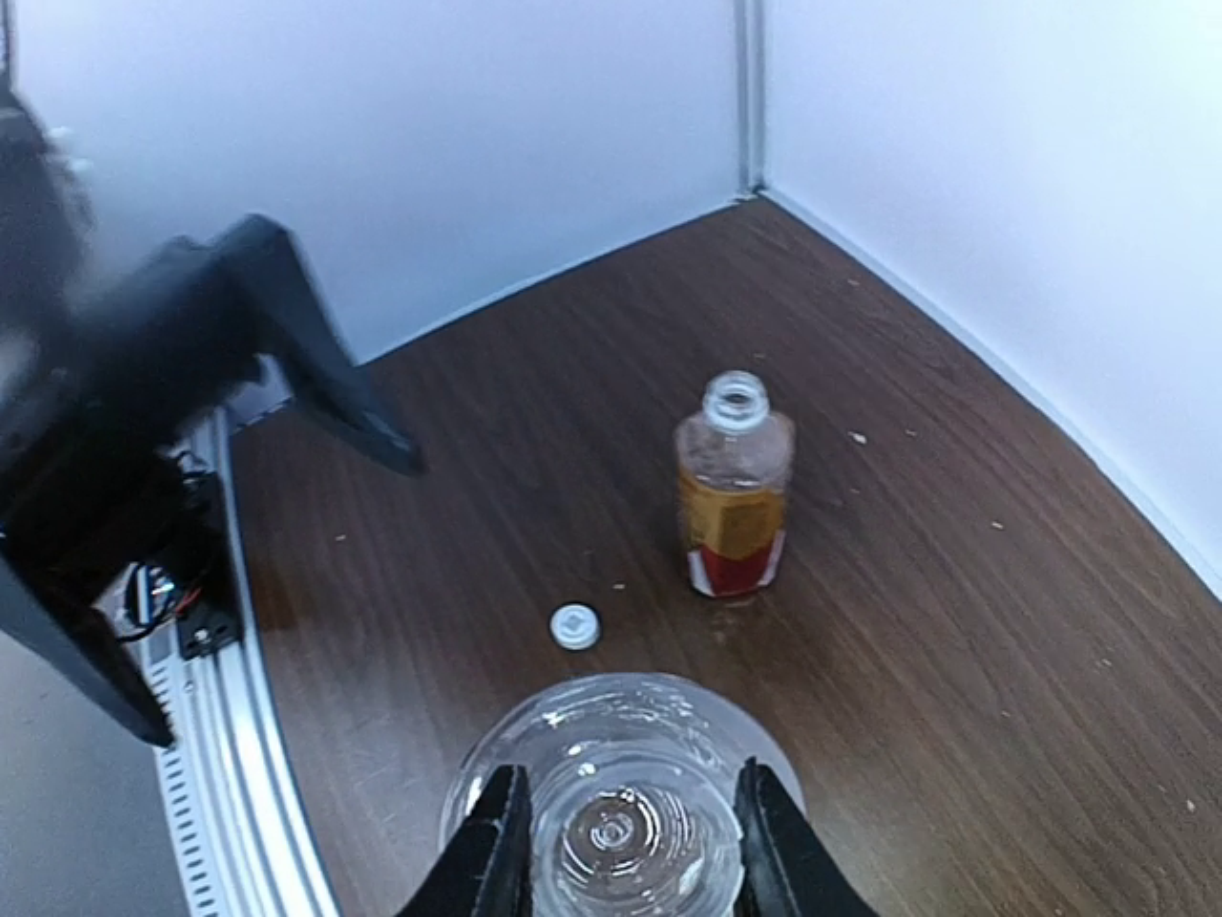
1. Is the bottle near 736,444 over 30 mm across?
Yep
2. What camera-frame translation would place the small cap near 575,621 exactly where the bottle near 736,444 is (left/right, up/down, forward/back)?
Right by 93 mm; up by 123 mm; back by 105 mm
